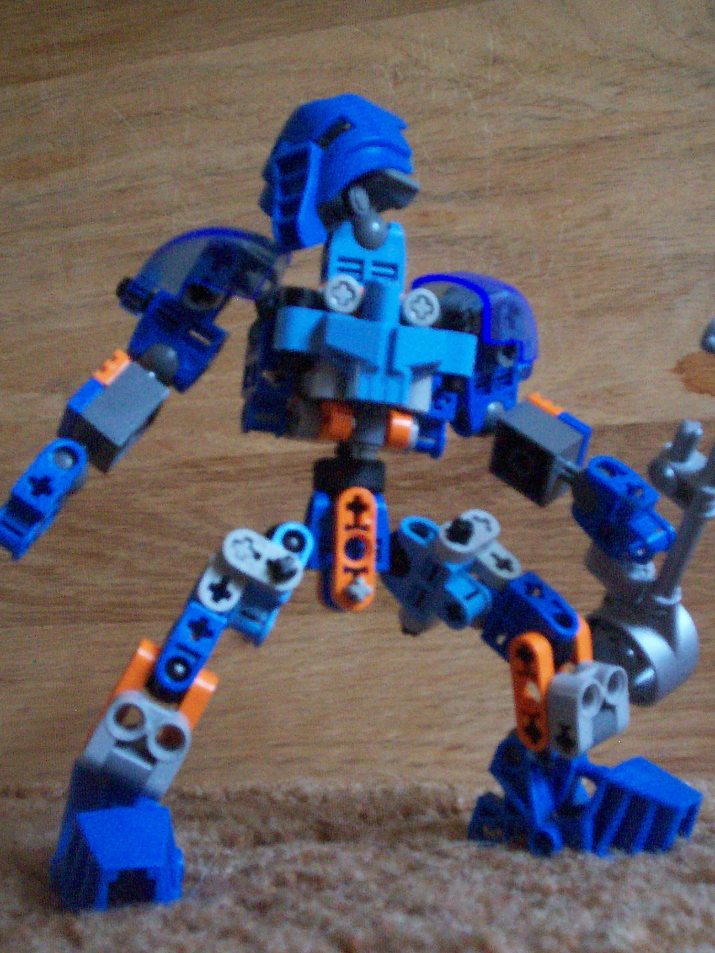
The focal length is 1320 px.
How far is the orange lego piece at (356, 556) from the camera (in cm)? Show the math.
Edge pixels: (353, 486), (353, 611)
Physical size ≈ 2.4 cm
Apparent size = 611 - 486 = 125 px
Distance = focal length * physical size / apparent size = 1320 * 2.4 / 125 = 25.3 cm
